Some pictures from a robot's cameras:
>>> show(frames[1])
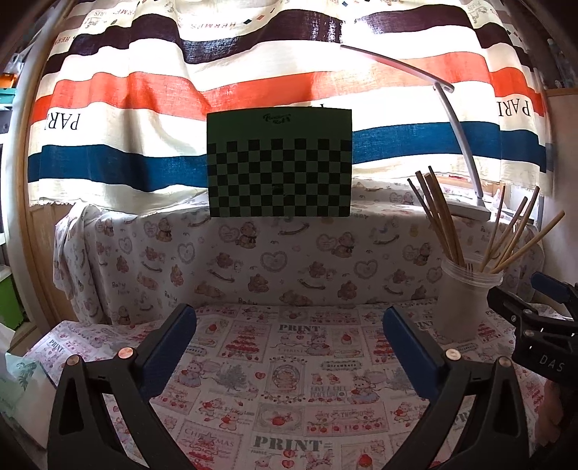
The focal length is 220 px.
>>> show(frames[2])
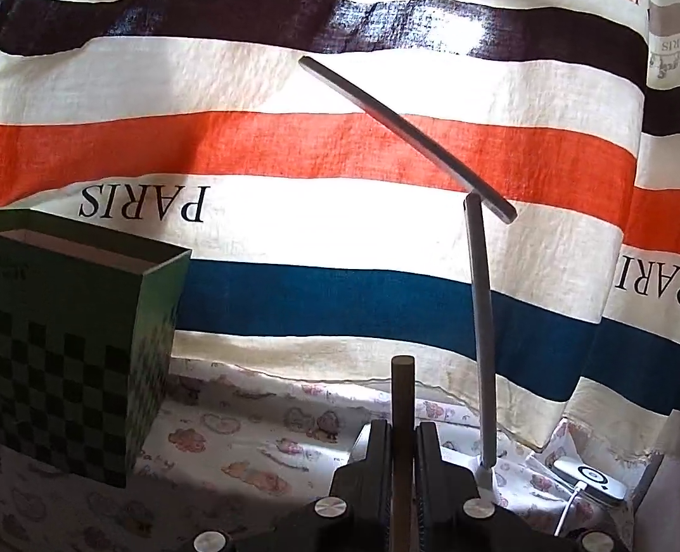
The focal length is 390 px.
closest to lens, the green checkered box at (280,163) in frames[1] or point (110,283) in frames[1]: green checkered box at (280,163) in frames[1]
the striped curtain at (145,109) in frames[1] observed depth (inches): 9.3
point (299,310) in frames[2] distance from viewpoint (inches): 13.3
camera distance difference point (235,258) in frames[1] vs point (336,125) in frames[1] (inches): 3.2
